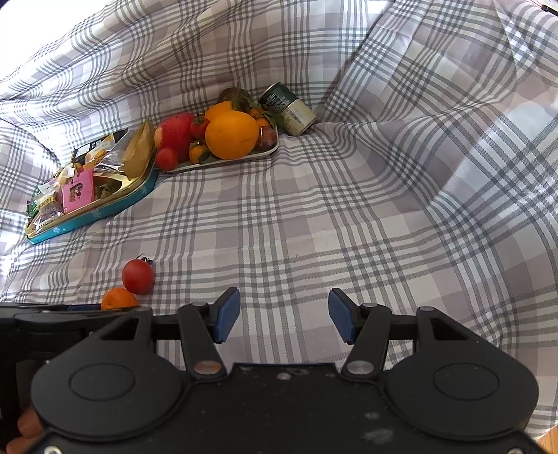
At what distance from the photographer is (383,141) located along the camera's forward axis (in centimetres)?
25.6

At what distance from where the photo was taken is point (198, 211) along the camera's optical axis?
0.997 ft

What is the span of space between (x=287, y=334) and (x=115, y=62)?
49.9 cm

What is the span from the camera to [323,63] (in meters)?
0.355

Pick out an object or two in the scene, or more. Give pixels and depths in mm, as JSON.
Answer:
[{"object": "fruit plate", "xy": [217, 161], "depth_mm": 350}, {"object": "checked cloth", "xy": [313, 227], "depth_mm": 268}]

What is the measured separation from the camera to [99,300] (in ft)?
0.756

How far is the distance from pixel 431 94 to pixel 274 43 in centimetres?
26.8

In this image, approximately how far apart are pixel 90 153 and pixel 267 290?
0.460 metres

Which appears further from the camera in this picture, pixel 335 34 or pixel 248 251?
pixel 335 34

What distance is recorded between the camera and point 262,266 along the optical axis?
0.242 meters

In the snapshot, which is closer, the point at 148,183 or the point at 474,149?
the point at 474,149

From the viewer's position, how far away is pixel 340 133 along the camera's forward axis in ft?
1.118

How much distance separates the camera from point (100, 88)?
306mm

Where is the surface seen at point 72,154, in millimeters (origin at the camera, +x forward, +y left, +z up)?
(419, 481, 171)

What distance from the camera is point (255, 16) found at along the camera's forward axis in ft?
0.990

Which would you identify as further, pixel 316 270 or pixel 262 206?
pixel 262 206

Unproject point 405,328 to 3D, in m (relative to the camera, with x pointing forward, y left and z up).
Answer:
(0.082, -0.043, -0.035)

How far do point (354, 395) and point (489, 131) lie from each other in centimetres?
18.9
